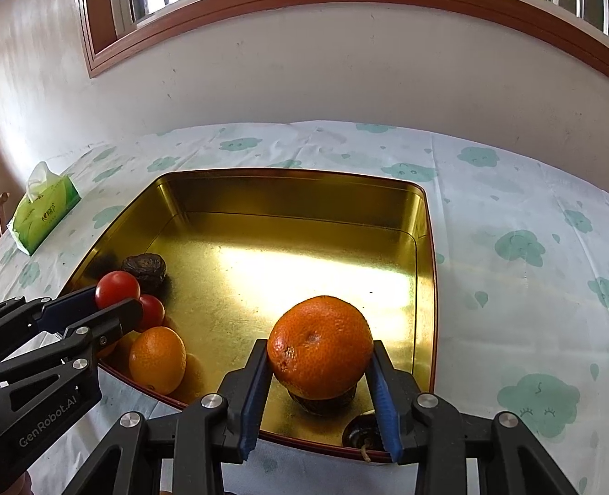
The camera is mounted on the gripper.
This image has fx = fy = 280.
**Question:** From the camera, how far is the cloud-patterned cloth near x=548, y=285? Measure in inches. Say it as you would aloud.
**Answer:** Seven inches.

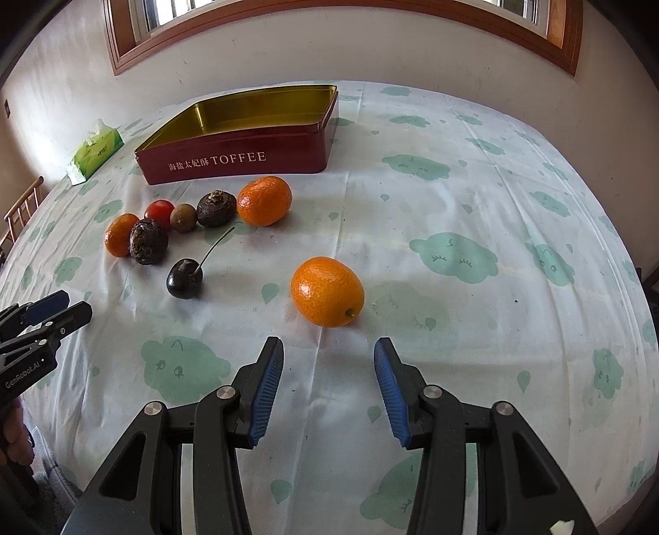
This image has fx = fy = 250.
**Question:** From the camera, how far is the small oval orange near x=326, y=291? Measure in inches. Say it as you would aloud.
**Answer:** Five inches.

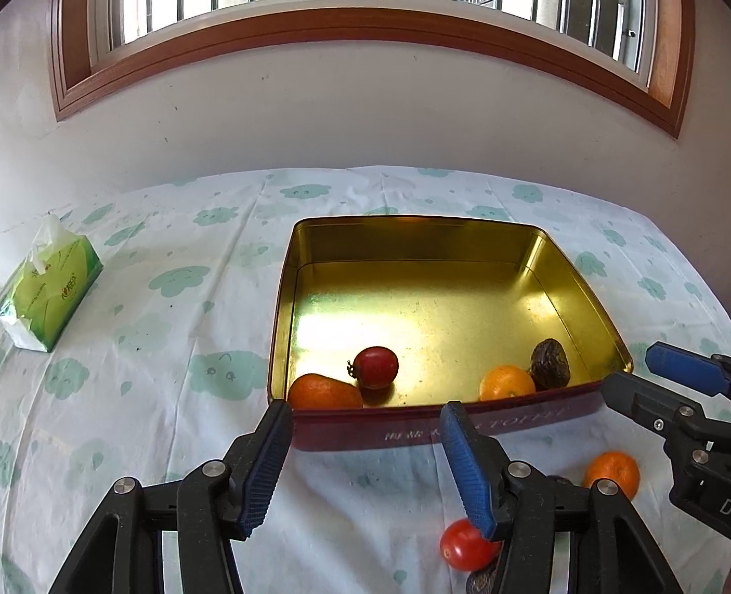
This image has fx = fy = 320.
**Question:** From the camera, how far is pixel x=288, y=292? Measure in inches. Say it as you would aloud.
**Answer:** Nine inches.

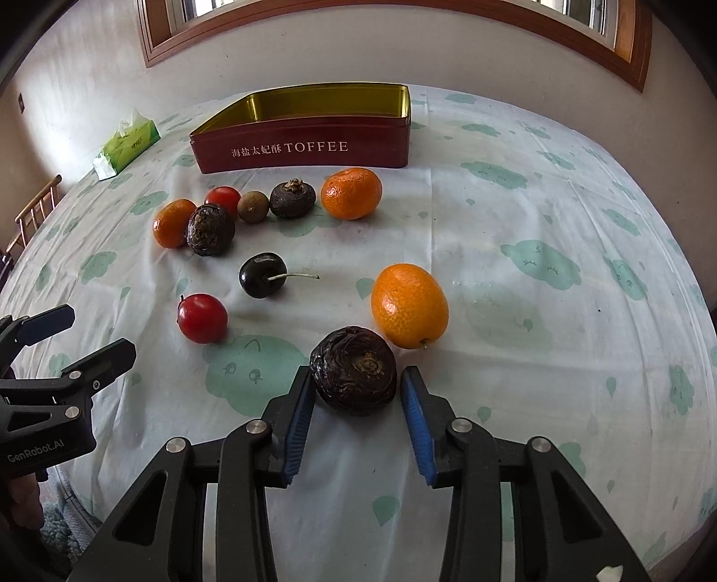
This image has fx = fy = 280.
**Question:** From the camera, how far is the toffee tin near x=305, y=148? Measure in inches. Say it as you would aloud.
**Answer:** Nine inches.

